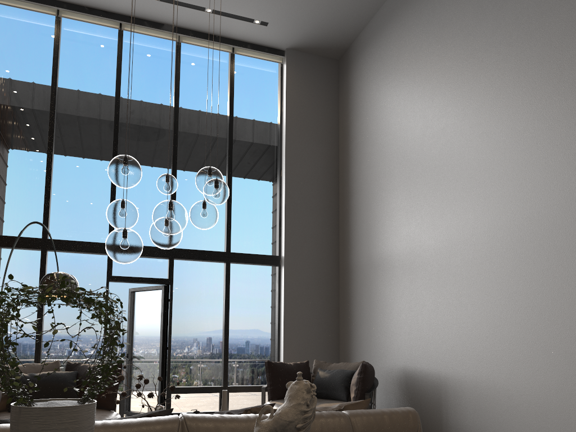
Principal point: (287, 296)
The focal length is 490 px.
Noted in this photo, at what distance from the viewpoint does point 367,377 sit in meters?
5.64

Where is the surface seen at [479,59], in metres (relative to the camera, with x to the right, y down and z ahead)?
(1.98, -2.45, 5.09)

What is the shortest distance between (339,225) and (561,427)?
192 inches

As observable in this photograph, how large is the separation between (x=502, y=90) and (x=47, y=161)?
19.1ft

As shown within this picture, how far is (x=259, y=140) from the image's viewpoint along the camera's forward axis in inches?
318

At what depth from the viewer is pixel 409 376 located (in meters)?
6.03

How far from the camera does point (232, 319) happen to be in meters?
7.64

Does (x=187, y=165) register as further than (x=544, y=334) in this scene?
Yes

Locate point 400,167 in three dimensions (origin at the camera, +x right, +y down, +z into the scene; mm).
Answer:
(1467, -1676, 6434)

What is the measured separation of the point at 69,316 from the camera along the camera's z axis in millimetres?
6868

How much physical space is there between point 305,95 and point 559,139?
4.92 meters

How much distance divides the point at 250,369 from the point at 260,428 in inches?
243

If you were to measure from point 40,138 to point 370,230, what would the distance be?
4.87 meters

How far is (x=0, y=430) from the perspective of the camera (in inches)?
60.8

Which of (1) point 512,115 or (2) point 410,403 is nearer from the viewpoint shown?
(1) point 512,115

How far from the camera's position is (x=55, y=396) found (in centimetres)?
500

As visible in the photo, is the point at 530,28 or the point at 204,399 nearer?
the point at 530,28

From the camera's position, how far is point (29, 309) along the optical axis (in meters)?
6.71

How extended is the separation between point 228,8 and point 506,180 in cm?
493

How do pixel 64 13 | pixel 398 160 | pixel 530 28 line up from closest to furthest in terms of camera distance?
1. pixel 530 28
2. pixel 398 160
3. pixel 64 13

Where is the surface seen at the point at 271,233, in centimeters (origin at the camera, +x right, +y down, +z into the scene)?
(-26, -102, 800)

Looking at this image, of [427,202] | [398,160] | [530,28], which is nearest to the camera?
[530,28]

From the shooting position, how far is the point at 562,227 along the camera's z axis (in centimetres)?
406
